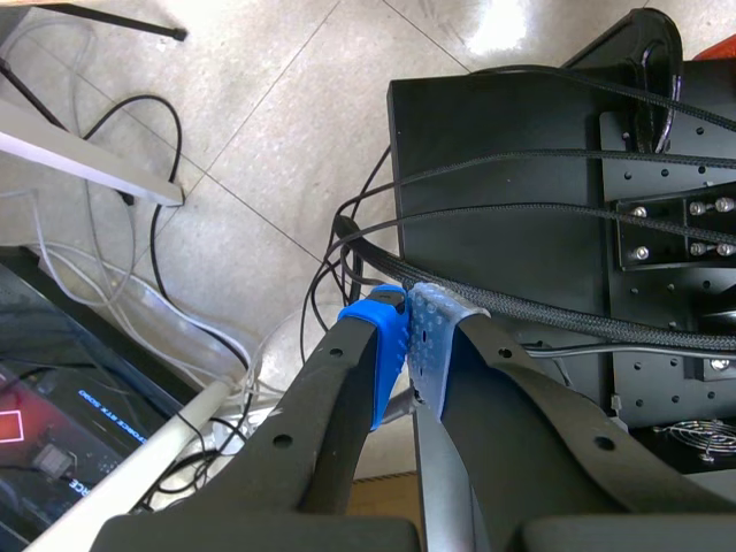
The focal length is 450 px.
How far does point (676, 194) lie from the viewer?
1.095 feet

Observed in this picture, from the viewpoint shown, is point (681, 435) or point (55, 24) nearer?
point (681, 435)

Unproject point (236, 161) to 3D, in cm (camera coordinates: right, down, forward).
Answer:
(-24.1, -22.1, 80.4)

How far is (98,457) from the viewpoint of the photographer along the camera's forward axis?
0.652 metres

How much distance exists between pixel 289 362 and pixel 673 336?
647mm

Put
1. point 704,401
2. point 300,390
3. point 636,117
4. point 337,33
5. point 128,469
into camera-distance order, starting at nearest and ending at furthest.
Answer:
point 300,390 → point 636,117 → point 704,401 → point 128,469 → point 337,33

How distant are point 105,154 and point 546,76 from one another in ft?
1.653

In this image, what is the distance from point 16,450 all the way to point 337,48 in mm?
814

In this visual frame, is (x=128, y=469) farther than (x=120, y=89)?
No

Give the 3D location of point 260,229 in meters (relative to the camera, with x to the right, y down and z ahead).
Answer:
(-0.200, -0.101, 0.814)

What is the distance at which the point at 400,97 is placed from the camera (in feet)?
1.112

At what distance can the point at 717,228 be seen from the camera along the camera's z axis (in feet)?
1.062

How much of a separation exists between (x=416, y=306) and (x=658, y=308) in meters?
0.319

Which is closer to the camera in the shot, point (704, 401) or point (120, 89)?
point (704, 401)

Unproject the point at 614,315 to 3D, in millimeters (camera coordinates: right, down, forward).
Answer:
(190, 24, 351)

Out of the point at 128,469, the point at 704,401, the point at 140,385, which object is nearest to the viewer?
the point at 704,401

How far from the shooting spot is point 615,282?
34.9 cm

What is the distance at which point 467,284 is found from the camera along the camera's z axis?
32.5 centimetres

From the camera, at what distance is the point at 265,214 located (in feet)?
2.665

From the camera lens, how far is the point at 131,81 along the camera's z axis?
2.583ft

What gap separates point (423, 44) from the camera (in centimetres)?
80.3

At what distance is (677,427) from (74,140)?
0.637 metres

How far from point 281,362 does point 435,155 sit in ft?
1.918
